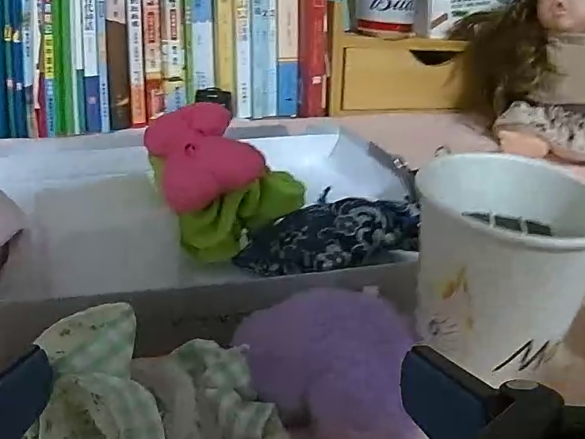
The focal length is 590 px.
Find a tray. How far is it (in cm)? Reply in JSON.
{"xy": [98, 240], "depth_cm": 25.3}
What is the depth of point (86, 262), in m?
0.248
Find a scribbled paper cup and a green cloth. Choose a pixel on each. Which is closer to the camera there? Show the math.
Scribbled paper cup: at (512, 243), depth ≈ 16.3 cm
Green cloth: at (213, 232), depth ≈ 27.7 cm
Comparison: 16.3 < 27.7
Closer: scribbled paper cup
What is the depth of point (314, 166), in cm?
45.4
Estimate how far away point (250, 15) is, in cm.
60.2
